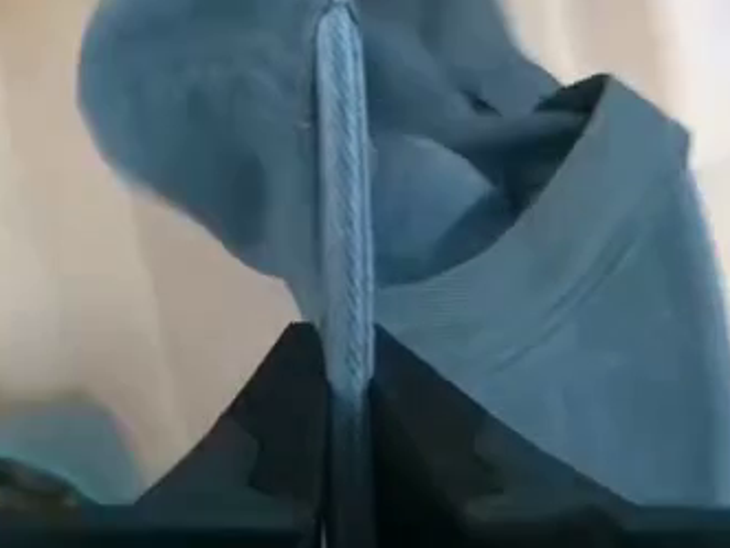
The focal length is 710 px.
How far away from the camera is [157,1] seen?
0.111 meters

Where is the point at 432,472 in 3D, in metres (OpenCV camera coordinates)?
(0.006, 0.018, 0.066)

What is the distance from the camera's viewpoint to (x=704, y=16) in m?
0.404

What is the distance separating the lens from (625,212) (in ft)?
0.527

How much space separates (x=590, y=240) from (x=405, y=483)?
0.331 feet

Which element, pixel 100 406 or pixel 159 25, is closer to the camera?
pixel 159 25

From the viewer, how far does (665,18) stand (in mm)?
399

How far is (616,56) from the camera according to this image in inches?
15.57

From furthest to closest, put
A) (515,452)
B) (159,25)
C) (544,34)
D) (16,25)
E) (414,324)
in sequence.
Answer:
(544,34)
(16,25)
(414,324)
(159,25)
(515,452)

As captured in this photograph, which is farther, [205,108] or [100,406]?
[100,406]

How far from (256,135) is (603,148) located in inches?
3.16

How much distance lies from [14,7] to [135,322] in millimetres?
167

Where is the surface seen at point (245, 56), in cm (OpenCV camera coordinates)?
(-2.1, -3.7, 11.9)

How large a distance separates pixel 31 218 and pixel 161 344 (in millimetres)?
91

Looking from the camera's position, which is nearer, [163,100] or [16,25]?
[163,100]

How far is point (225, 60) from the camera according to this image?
0.118 metres

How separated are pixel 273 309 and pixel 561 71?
7.71 inches

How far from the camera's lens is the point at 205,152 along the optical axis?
122 millimetres

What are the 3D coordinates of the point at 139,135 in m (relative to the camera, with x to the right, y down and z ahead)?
(-0.038, -0.024, 0.117)

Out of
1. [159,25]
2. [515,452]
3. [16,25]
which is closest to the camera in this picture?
[515,452]

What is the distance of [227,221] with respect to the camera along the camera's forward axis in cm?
12.7

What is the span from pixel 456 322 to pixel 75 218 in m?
0.254

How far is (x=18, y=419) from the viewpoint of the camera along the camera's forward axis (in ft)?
1.120
